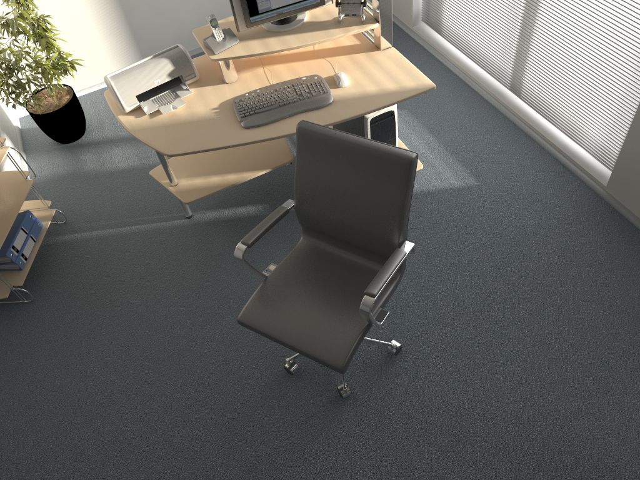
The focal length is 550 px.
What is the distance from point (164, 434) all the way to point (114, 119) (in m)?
2.47

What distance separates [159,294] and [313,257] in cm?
105

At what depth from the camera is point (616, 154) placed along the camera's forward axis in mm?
2958

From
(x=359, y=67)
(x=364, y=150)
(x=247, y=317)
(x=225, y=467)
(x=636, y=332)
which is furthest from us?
(x=359, y=67)

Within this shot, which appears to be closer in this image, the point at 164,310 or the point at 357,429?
the point at 357,429

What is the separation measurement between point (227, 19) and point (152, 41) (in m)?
1.55

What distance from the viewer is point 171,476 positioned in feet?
7.78

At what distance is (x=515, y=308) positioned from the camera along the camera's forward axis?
2684 millimetres

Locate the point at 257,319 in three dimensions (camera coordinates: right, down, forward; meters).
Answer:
(-0.25, 0.31, 2.18)

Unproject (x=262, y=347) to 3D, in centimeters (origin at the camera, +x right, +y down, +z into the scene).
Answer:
(-28, 53, 271)

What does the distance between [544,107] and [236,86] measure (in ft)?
6.02

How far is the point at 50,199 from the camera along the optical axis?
11.7 ft

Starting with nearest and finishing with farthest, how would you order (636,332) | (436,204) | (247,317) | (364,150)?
1. (364,150)
2. (247,317)
3. (636,332)
4. (436,204)

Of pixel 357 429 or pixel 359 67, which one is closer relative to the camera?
pixel 357 429

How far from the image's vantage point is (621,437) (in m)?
2.26

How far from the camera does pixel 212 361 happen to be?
2.70 meters

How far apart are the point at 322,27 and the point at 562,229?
64.5 inches

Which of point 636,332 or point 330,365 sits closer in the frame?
point 330,365

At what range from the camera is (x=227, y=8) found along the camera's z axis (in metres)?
4.35

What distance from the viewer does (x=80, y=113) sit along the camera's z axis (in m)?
3.84

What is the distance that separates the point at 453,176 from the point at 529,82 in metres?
0.76

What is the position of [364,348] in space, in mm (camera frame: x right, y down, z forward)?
(210, 517, 2645)

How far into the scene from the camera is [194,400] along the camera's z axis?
258cm
